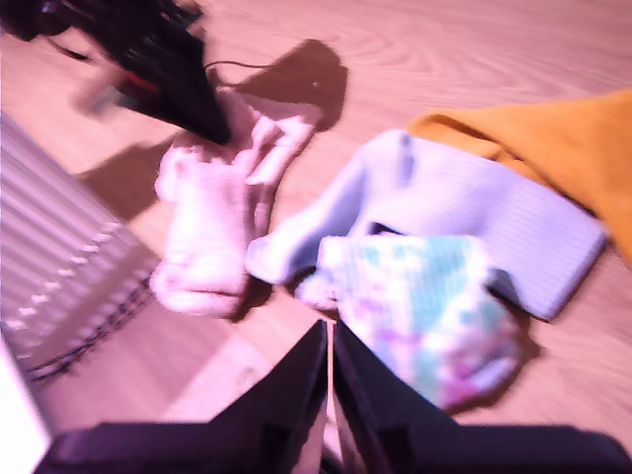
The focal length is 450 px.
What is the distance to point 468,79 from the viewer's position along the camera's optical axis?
0.371 meters

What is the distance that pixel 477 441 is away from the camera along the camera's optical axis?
0.054 metres

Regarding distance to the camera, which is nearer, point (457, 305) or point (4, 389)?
point (457, 305)

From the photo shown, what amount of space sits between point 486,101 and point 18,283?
1183 millimetres

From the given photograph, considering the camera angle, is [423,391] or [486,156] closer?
[423,391]

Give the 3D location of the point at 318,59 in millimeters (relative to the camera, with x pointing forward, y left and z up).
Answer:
(455, 4, 183)

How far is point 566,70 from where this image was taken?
1.123 ft

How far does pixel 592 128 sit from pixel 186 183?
283 mm

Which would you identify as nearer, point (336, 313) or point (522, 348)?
point (522, 348)

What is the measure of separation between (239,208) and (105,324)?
1.233m

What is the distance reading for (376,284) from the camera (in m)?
0.221

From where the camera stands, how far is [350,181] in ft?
0.956

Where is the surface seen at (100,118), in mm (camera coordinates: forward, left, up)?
(535, 265, 143)

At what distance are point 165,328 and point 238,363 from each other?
11.38 inches

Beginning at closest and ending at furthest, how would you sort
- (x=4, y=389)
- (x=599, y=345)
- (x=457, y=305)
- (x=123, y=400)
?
(x=457, y=305)
(x=599, y=345)
(x=4, y=389)
(x=123, y=400)

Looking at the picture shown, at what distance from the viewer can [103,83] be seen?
30.8cm

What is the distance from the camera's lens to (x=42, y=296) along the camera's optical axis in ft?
3.870

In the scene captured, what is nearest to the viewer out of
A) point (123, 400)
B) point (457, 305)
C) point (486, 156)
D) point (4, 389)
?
point (457, 305)

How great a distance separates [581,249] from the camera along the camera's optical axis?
24.8 centimetres

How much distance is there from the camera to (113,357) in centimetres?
130.8

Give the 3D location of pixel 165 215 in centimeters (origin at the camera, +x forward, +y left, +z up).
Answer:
(40.4, 14.2, 2.1)

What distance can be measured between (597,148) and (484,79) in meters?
0.141

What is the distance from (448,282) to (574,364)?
0.083 m
